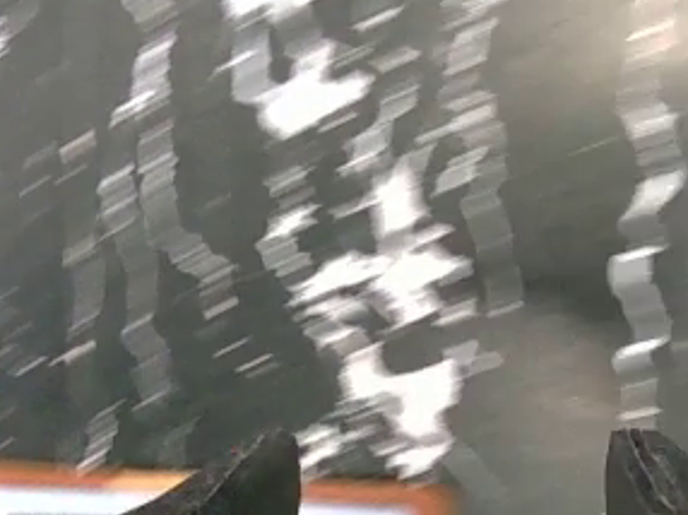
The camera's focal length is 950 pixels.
Need depth of the spot at (x=345, y=472) from the camera.
A. 0.512 metres B. 0.268 metres
B
Tell me the distance between the camera and the spot at (x=451, y=135).
A. 0.243 metres B. 0.702 metres C. 0.413 metres D. 0.143 metres
A
How much is the distance from the spot at (x=451, y=135) to the spot at (x=282, y=58)?
A. 0.032 metres B. 0.048 metres C. 0.014 metres D. 0.021 metres
B
From the camera, how far is the spot at (x=525, y=34)?
A. 0.233 metres B. 0.327 metres C. 0.166 metres
A
Give me the range from the camera to the spot at (x=282, y=58).
A. 0.516 metres B. 0.126 metres C. 0.255 metres
C
Estimate the distance between the camera and the spot at (x=13, y=227).
A. 1.165 metres B. 0.460 metres C. 0.732 metres D. 0.289 metres
D
